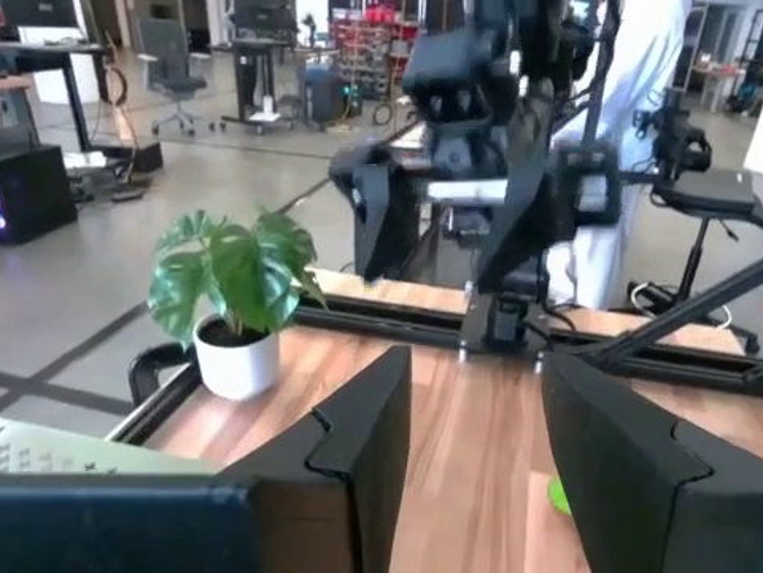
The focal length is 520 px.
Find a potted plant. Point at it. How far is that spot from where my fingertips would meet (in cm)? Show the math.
Where the fingertips would meet: pixel (478, 380), depth ≈ 11.0 cm
Potted plant: pixel (231, 263), depth ≈ 49.7 cm
Forward = object depth - fingertip depth = 49.7 - 11.0 = 38.7 cm
Right of the fingertips ≈ -20.3 cm
Down from the fingertips ≈ -4.6 cm
Distance = √(forward² + right² + down²) = √(38.7² + (-20.3)² + (-4.6)²) = 43.9 cm
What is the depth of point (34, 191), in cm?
306.6
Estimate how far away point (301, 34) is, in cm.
538.3
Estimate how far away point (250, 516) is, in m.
0.034
